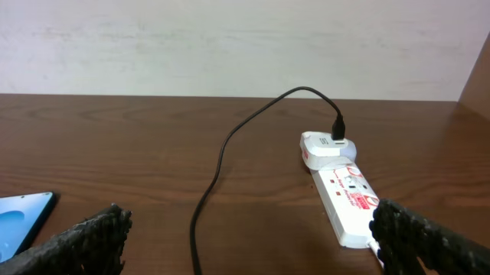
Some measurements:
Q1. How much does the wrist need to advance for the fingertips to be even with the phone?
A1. About 15.8 centimeters.

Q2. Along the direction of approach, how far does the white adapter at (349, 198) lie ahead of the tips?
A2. About 17.0 centimeters.

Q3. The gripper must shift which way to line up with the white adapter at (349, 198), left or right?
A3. Right.

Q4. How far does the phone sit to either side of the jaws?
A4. Left 26.1 centimeters.

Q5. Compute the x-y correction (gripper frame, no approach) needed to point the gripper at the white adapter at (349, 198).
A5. Right 12.8 centimeters and down 12.1 centimeters.

